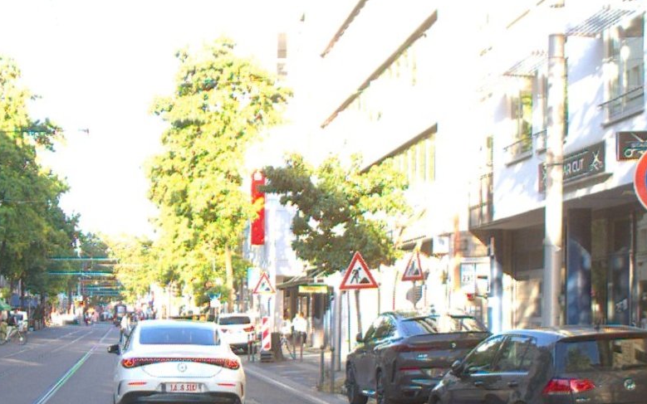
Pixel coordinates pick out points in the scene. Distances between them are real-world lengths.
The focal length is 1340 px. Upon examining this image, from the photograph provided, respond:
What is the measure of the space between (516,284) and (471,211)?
222 centimetres

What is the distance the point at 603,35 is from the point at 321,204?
6551 millimetres

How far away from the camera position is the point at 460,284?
36.9 metres

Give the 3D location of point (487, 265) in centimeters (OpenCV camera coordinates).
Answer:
(434, 165, 3664)

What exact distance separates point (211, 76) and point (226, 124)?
2394 mm

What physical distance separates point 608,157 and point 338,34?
3366cm

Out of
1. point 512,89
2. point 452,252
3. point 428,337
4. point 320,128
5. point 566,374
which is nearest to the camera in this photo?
point 566,374

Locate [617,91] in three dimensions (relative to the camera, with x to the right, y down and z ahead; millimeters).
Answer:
(5404, -1932, 26047)

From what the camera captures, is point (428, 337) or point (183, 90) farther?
point (183, 90)

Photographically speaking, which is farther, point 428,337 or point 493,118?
point 493,118

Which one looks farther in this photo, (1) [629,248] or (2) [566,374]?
(1) [629,248]

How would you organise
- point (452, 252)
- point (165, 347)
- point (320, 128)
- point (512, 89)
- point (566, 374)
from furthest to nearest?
1. point (320, 128)
2. point (452, 252)
3. point (512, 89)
4. point (165, 347)
5. point (566, 374)

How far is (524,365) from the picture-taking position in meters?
14.5

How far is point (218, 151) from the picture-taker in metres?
64.7

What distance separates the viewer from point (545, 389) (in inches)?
551

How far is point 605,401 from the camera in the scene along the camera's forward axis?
13841mm

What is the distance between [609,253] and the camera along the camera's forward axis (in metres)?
29.4

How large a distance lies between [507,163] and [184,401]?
54.3 ft

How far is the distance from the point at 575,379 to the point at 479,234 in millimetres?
23306

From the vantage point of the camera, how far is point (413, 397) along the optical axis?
2161 cm

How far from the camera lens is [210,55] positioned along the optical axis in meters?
64.9

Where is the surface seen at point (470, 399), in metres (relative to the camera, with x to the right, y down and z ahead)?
(1.69, 2.19, 15.78)

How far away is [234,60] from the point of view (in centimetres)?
6486
